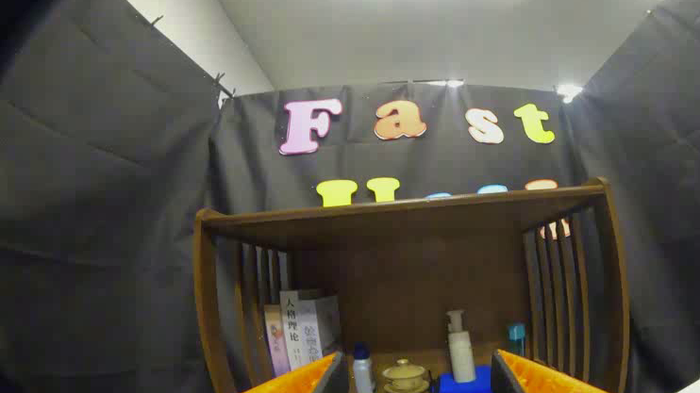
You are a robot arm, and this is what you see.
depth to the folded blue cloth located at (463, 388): 438 mm.
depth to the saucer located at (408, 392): 461 mm.
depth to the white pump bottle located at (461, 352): 495 mm.
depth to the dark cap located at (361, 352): 503 mm.
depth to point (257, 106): 1352 mm.
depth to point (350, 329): 629 mm.
